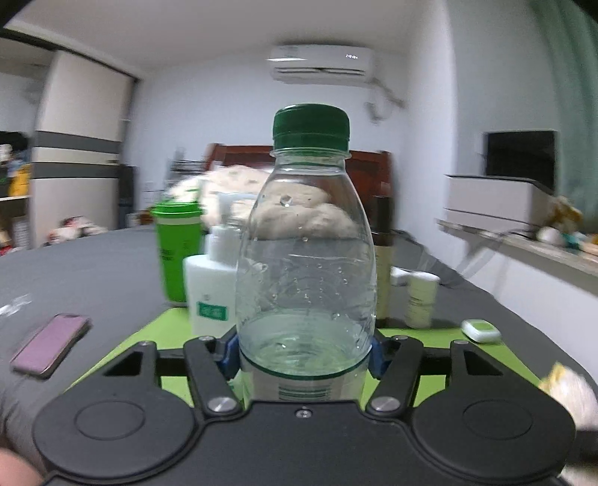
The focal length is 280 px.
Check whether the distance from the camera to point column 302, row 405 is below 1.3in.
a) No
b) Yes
a)

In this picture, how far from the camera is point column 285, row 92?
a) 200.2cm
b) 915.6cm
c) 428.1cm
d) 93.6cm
a)

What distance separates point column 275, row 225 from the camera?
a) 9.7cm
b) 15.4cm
a)

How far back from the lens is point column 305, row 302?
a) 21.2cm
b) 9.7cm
b)

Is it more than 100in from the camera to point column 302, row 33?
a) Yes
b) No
b)

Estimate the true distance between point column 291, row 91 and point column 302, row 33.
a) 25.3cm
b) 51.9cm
b)

